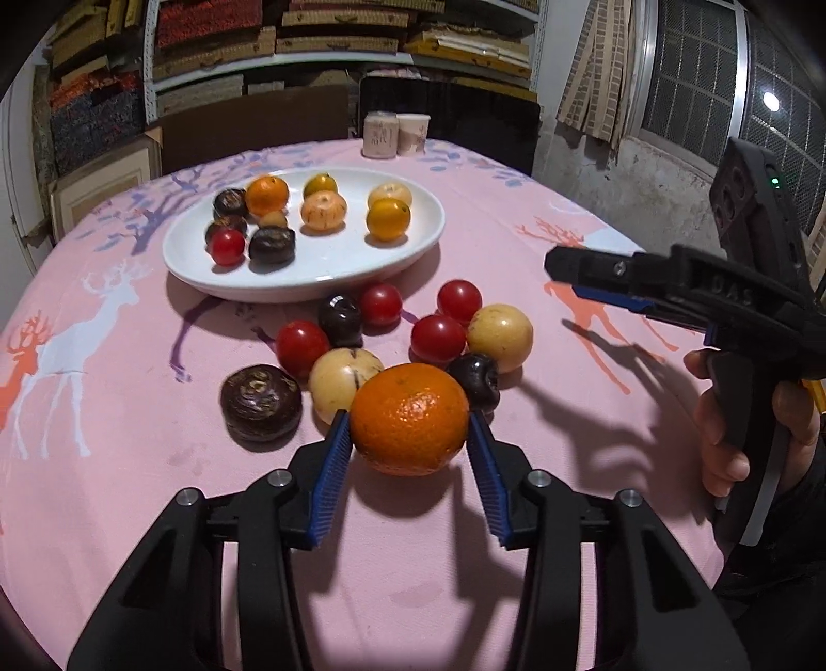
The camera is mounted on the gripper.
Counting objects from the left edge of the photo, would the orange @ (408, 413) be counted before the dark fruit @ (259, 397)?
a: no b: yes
a
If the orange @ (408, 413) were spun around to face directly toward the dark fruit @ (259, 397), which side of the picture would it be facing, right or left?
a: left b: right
a
